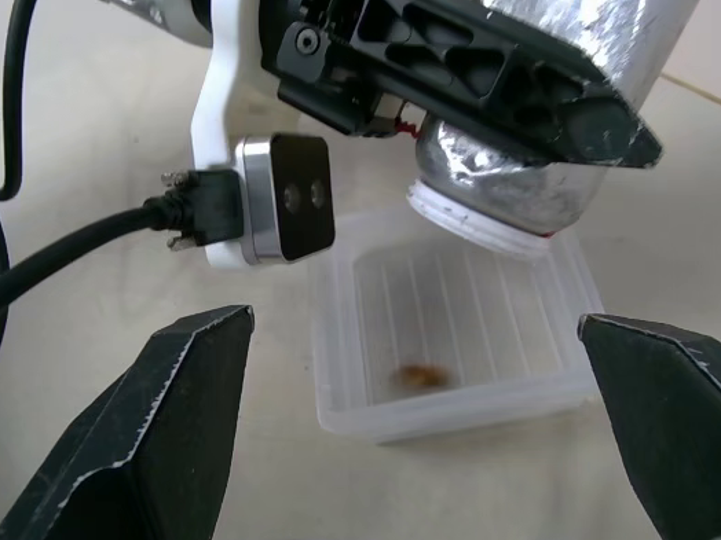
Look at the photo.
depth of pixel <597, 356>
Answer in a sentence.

Pixel <597, 356> lies at roughly 9.6 centimetres from the camera.

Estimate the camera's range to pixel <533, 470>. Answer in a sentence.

Pixel <533, 470> is at a depth of 18.2 centimetres.

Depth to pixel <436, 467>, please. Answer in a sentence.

The z-distance from the camera to pixel <436, 467> is 18.8 centimetres.

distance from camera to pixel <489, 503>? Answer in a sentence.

Measured from the camera, pixel <489, 503> is 17.9 centimetres away.

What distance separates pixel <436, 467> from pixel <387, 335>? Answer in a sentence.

The distance from pixel <436, 467> to pixel <387, 335> is 5.6 centimetres.

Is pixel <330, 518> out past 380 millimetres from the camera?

nope

